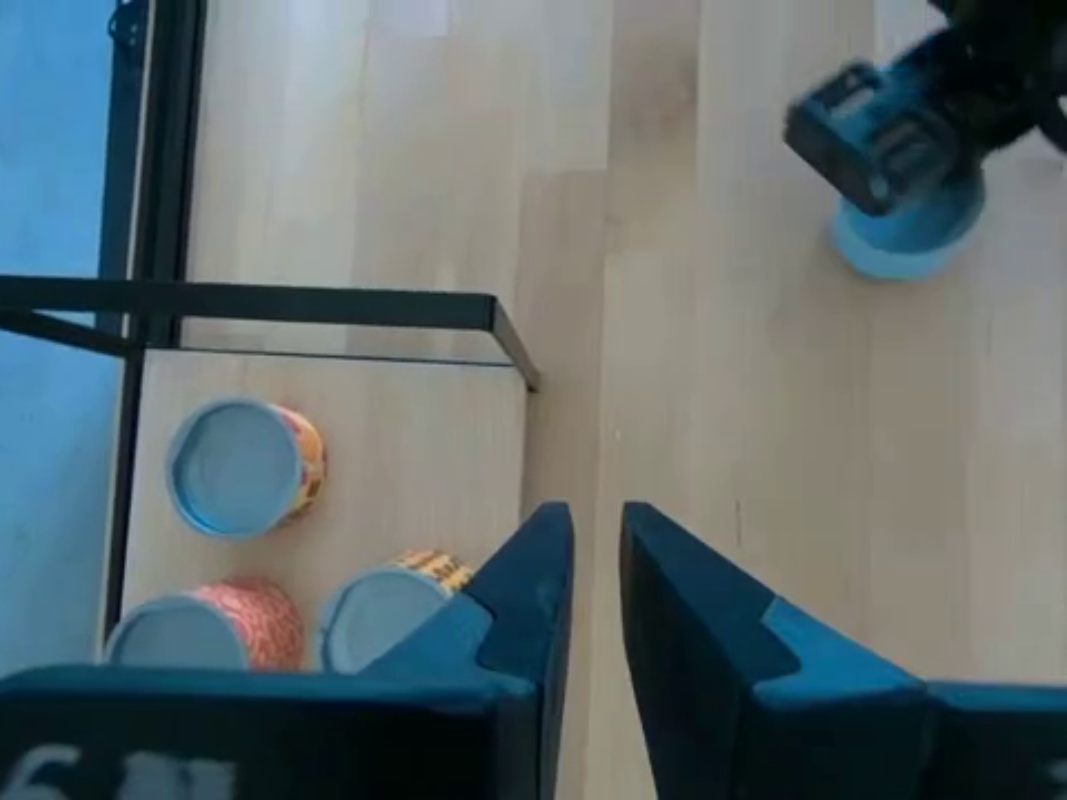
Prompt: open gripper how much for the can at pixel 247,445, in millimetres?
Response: 70 mm

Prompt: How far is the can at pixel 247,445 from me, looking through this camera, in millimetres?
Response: 324 mm

